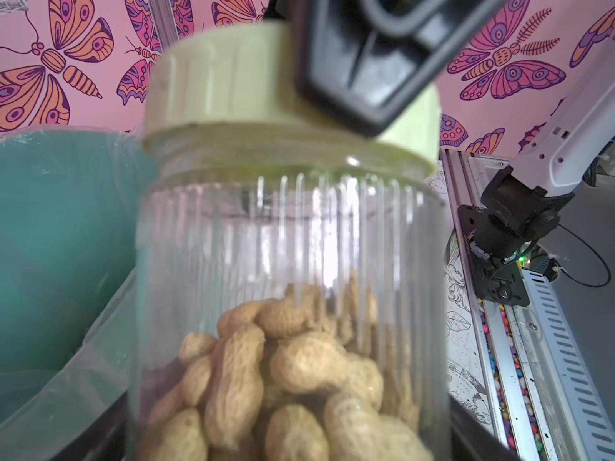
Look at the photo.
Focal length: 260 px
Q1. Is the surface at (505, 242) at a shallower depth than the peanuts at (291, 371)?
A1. no

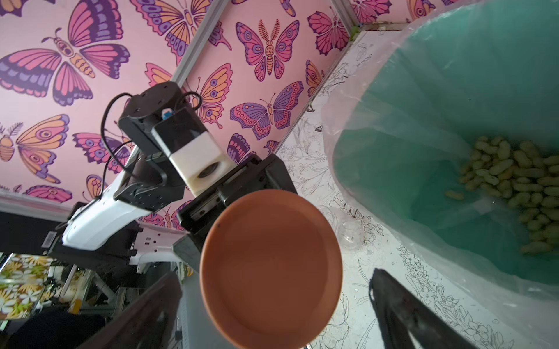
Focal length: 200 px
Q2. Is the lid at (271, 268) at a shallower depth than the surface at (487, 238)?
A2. yes

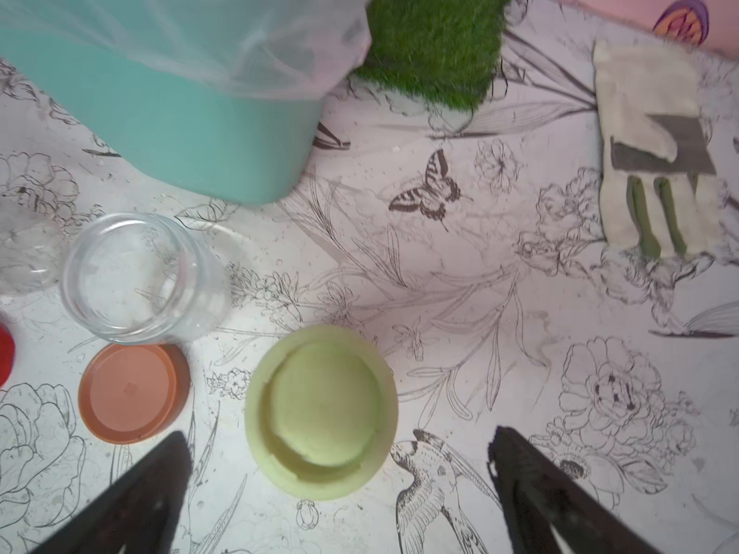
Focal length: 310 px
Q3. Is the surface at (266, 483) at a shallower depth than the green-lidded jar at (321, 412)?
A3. no

